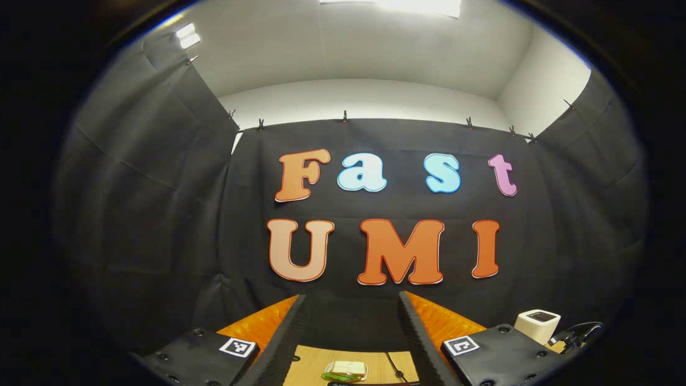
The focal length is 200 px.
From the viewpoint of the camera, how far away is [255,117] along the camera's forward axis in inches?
105.96

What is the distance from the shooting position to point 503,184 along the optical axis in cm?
83.5

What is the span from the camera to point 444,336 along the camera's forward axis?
7.5 centimetres

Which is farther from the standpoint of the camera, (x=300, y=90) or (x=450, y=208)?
(x=300, y=90)

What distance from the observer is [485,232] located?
0.729m

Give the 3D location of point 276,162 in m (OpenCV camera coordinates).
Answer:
(-0.406, -0.212, 1.147)

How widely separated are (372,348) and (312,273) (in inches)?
19.24

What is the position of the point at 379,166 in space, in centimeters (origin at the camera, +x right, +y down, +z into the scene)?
(19.0, -16.2, 101.7)

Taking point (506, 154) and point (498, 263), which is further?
point (506, 154)

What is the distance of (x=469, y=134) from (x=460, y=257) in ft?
2.989

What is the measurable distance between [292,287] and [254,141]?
1.096 meters

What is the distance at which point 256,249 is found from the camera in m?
0.879

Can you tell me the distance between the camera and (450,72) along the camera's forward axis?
2155 mm

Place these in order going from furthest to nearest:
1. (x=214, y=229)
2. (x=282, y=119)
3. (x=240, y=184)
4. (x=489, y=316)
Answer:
(x=282, y=119) → (x=240, y=184) → (x=214, y=229) → (x=489, y=316)

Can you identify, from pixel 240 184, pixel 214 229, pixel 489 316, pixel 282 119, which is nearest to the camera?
pixel 489 316

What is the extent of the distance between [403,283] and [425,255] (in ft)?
0.532

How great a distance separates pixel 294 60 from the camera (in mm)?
2378

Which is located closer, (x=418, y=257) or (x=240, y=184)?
(x=418, y=257)

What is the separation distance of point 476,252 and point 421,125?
3.090 feet

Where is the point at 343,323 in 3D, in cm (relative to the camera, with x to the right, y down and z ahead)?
(-0.3, 62.9, 67.6)

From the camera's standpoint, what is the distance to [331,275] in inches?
30.34

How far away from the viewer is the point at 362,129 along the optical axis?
122.4cm

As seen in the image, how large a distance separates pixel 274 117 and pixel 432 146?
2.394 m
